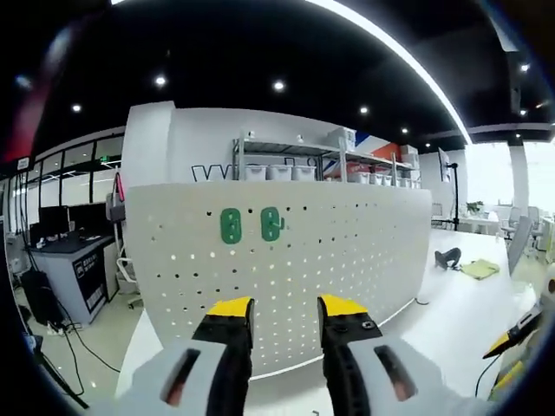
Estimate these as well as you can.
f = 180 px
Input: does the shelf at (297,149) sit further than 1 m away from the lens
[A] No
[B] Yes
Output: B
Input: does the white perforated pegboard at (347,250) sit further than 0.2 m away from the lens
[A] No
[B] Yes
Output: B
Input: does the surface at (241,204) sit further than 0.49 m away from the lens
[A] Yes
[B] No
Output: B
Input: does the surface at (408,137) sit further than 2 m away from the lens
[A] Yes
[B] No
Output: A
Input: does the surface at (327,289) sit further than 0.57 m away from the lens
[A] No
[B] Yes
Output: A
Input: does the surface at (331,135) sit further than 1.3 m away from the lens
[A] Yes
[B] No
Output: A
